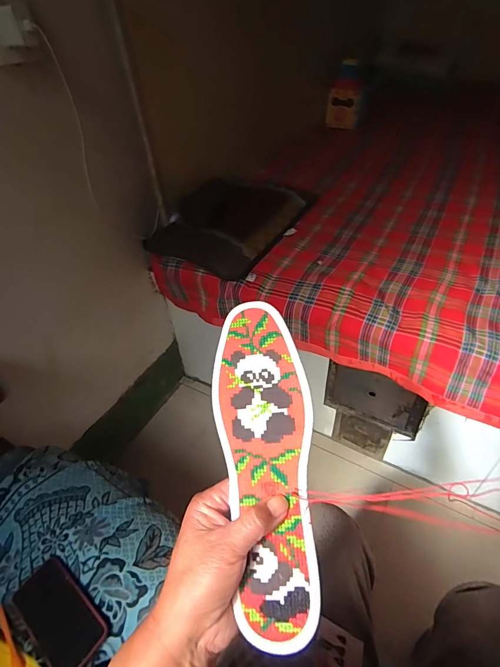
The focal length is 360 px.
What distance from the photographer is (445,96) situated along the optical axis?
2169 mm

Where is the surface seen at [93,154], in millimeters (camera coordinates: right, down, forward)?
(-355, -406, 815)

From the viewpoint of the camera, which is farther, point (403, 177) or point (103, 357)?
point (403, 177)

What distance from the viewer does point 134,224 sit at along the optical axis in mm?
978

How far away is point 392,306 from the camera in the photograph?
82.0 centimetres

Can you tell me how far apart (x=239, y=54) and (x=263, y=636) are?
4.339 ft

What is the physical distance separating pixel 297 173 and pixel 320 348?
898mm

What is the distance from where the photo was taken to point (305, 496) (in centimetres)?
25.9

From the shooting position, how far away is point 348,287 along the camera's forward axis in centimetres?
87.0

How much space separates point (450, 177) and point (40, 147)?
1.335 meters

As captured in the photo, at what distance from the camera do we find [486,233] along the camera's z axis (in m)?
1.047

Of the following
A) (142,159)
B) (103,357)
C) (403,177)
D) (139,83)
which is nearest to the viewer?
(139,83)

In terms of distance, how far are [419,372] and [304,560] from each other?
643 millimetres

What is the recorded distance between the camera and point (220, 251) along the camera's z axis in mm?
982

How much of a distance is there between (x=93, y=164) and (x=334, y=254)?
0.647 meters

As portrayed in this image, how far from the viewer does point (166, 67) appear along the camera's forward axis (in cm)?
88.7

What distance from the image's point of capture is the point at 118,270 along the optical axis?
99.2 cm

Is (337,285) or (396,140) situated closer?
(337,285)

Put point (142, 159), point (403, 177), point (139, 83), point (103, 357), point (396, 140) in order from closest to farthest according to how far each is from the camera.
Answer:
point (139, 83), point (142, 159), point (103, 357), point (403, 177), point (396, 140)

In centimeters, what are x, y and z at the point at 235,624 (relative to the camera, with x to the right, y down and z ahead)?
(-1.0, 19.7, 24.2)

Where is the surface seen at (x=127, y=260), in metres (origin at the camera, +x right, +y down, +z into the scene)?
(-0.345, -0.204, 1.007)

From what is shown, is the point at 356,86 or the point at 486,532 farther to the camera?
the point at 356,86

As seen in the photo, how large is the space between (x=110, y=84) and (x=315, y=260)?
2.082 feet
